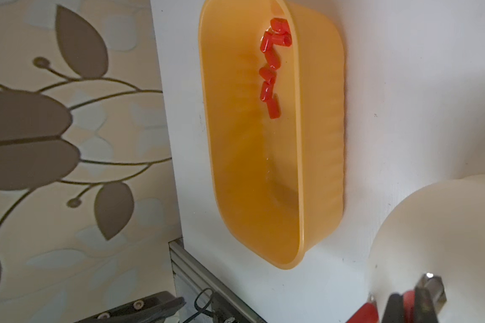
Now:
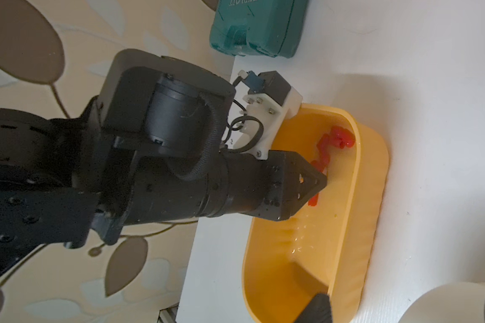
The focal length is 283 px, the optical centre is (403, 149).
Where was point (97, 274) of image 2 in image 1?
[87, 222]
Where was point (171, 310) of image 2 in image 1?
[179, 240]
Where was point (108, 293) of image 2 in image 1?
[108, 237]
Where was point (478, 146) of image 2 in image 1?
[448, 14]
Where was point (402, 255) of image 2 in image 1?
[375, 159]
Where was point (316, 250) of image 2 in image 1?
[288, 168]
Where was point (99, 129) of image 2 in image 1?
moved
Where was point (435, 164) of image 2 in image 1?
[398, 48]
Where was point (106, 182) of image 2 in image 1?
out of view
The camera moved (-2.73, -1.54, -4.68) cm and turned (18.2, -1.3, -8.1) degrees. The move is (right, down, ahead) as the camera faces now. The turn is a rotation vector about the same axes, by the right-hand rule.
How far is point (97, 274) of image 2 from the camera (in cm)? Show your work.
Match in image 1: (87, 222)
Lens distortion: small, but non-square pixels can throw off triangulation
Depth by eye ≈ 54.9 cm
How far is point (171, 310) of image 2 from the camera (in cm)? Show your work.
Match in image 1: (179, 240)
Lens distortion: small, but non-square pixels can throw off triangulation
Depth by eye ≈ 64.9 cm
